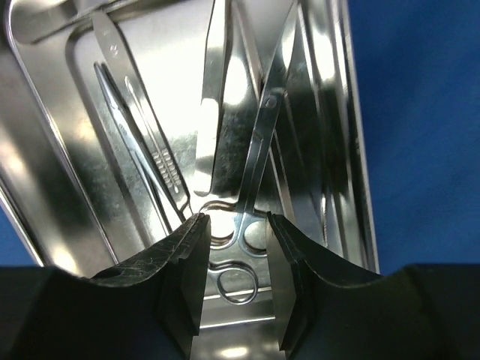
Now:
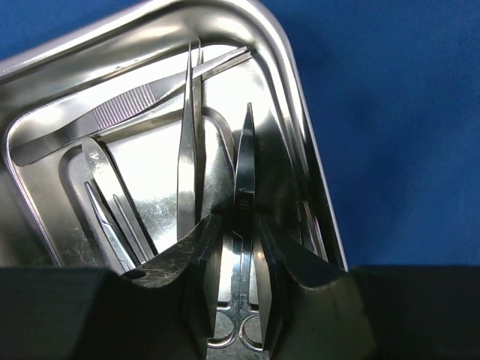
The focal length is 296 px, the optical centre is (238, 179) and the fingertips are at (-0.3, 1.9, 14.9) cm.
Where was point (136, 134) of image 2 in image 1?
[152, 12]
